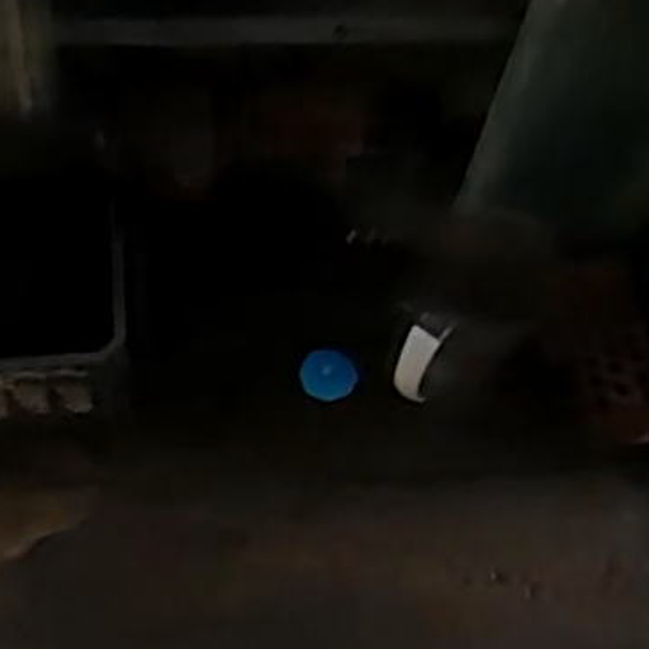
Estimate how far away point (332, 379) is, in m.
1.375
